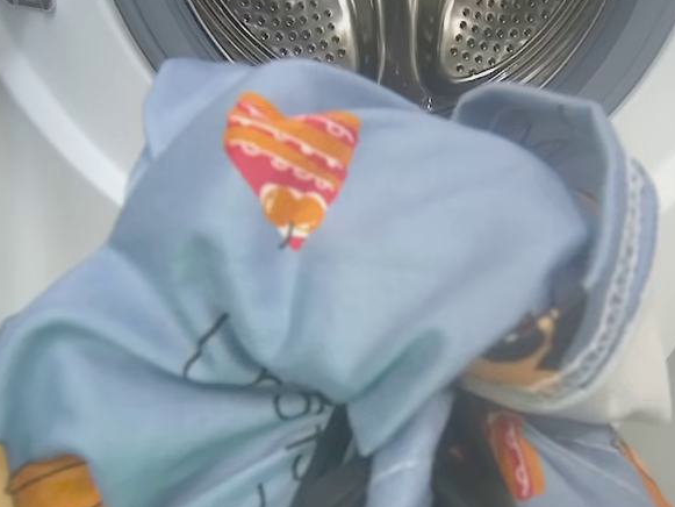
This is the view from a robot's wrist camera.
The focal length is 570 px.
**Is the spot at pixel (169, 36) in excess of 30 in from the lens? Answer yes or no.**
No.

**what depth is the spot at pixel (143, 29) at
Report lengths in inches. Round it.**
13 in.

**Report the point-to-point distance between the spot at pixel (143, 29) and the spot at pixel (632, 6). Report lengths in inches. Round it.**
About 11 in, straight-line.

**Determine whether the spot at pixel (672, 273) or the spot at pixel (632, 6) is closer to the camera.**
The closer one is the spot at pixel (632, 6).

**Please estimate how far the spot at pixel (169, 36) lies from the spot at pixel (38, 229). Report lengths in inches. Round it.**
They're about 6 in apart.

